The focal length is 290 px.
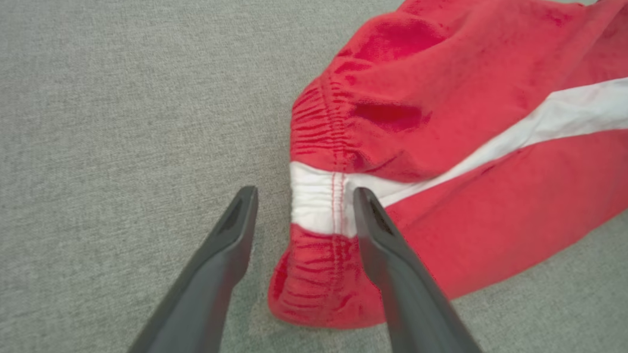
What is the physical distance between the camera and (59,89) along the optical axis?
0.14 m

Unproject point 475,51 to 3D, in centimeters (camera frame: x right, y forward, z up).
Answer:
(7.4, 13.6, 5.7)

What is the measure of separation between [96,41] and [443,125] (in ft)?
0.65

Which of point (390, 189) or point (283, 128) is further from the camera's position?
point (283, 128)

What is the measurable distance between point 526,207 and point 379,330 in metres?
0.09

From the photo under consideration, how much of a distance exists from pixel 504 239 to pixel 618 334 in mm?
99

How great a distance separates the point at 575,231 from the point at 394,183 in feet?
0.40

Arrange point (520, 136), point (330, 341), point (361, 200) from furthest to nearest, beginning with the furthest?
point (520, 136), point (330, 341), point (361, 200)

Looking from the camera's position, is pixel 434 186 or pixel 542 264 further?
pixel 542 264

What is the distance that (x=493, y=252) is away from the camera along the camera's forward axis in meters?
0.13

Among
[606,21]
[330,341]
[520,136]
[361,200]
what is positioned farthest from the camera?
[606,21]

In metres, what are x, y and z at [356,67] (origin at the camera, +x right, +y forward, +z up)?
(0.017, 0.115, 0.043)

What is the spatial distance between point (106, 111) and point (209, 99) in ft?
0.17

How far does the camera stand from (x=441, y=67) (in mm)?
123

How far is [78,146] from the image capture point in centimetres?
13.1

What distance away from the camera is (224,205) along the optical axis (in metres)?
0.13

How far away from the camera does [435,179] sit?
12.2 centimetres

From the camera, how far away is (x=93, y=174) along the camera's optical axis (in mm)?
126

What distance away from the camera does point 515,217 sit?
0.14m

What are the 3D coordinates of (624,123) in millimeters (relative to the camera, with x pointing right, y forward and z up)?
(190, 179, 33)

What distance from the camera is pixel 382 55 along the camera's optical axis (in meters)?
0.12

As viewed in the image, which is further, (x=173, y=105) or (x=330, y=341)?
(x=173, y=105)

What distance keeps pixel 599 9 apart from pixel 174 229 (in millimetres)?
269
